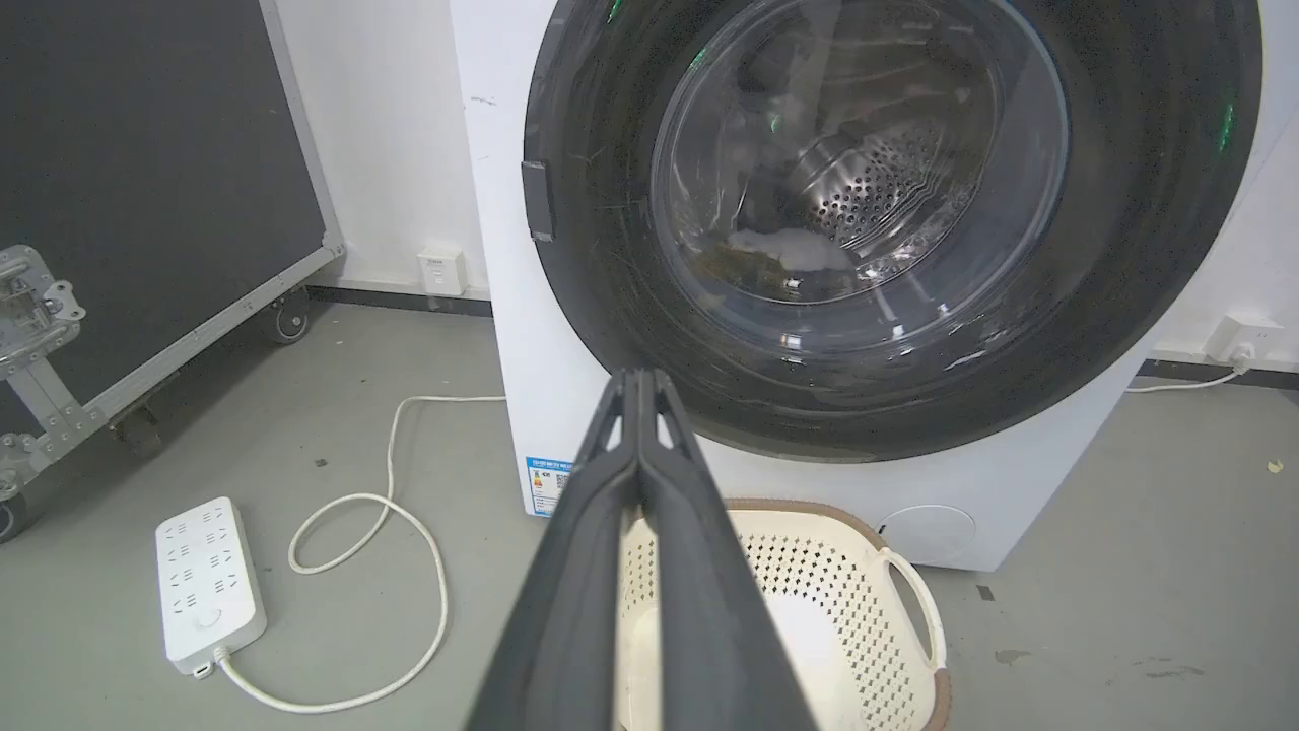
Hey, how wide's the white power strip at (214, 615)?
109 mm
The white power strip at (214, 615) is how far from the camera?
556 mm
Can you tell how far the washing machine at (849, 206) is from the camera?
430 mm
